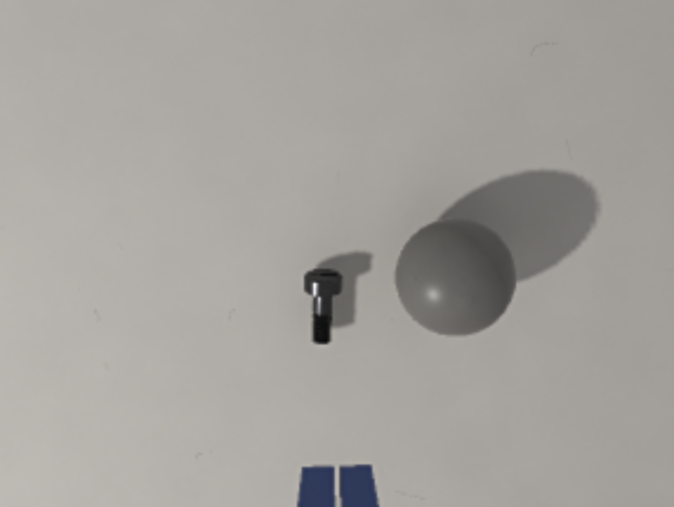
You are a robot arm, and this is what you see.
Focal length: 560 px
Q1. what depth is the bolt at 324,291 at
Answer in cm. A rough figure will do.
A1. 21 cm

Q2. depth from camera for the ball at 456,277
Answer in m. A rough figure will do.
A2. 0.18 m

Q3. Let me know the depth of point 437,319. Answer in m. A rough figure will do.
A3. 0.19 m

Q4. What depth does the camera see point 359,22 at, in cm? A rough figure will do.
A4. 20 cm

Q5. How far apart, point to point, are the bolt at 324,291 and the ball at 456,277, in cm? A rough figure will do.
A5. 5 cm

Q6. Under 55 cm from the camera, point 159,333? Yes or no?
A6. yes

